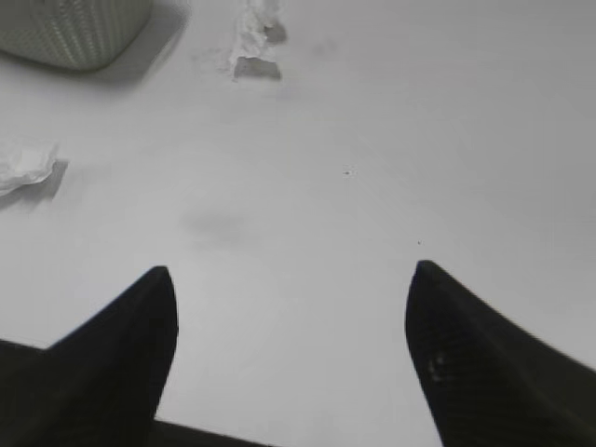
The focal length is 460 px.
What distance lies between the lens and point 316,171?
377mm

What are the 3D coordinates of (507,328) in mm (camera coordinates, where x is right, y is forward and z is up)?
(39, 87, -23)

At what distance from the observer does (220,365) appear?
11.62 inches

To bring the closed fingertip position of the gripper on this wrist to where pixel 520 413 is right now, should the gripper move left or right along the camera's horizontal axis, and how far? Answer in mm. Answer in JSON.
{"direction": "right", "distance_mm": 33}

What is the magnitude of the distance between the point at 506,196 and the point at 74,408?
368mm

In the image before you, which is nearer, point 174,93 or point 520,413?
point 520,413

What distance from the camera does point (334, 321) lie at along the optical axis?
313 mm

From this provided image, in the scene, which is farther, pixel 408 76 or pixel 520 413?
pixel 408 76

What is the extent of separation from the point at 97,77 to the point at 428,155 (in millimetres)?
305

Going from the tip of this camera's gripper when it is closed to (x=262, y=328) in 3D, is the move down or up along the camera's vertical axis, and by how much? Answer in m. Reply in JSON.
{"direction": "down", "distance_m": 0.057}

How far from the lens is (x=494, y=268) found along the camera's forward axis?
0.34m

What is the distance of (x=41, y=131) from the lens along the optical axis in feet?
1.26

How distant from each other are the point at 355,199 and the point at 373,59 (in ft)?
0.54

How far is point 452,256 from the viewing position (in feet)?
1.13

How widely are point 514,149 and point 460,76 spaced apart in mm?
92

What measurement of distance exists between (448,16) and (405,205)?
0.24 metres

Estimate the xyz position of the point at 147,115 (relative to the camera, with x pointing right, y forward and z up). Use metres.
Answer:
(-0.132, 0.399, 0.079)

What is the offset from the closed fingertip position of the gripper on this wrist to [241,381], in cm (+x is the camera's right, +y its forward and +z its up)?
(-3.6, 17.0, -8.5)

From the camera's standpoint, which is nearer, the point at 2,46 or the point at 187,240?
the point at 187,240

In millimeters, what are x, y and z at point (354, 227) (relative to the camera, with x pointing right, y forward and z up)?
(42, 352, -16)

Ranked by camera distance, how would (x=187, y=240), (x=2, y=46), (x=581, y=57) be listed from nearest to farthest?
(x=187, y=240)
(x=2, y=46)
(x=581, y=57)

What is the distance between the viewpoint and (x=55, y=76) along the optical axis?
0.42 metres

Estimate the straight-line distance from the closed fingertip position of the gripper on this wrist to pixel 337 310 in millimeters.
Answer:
204

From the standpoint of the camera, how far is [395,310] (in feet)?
1.05

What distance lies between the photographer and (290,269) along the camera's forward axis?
0.33 metres

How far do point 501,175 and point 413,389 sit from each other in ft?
0.64

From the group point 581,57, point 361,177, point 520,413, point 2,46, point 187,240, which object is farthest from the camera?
point 581,57
